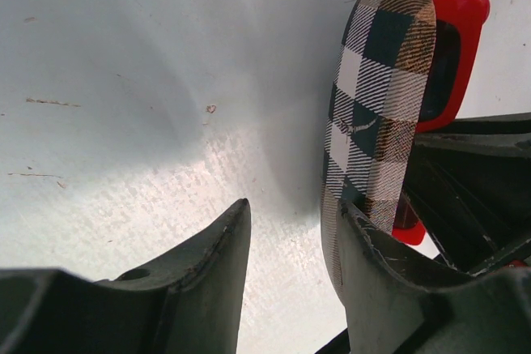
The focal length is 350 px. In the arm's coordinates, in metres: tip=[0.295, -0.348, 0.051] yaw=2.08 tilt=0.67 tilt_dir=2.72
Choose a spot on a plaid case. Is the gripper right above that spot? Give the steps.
Plaid case: at (388, 39)
Going straight down, the gripper lands at: (251, 167)
Error right in the image ≈ 0.028 m
Error up in the image ≈ 0.068 m
Image right, in the arm's axes = (cos(yaw), sin(yaw)) = (cos(2.08), sin(2.08)) = (-0.487, 0.873)
Image up, in the arm's axes = (-sin(yaw), cos(yaw)) = (-0.873, -0.487)
Move = error right * image right + error up * image up = 0.028 * (-0.487, 0.873) + 0.068 * (-0.873, -0.487) = (-0.073, -0.009) m
Target = tip + move = (0.295, -0.348) + (-0.073, -0.009) = (0.222, -0.357) m
Length of the move = sqrt((-0.073)^2 + (-0.009)^2) = 0.074 m
Lined up (within 0.02 m)? 0.074 >= 0.02, so no
